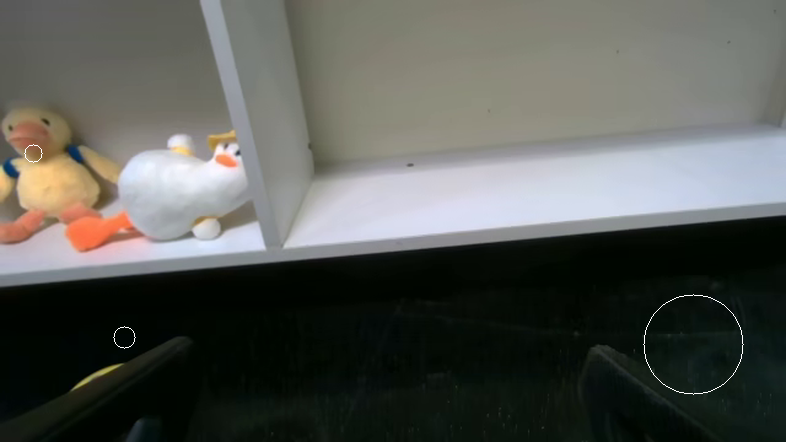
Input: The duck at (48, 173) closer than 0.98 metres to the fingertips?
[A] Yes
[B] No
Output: A
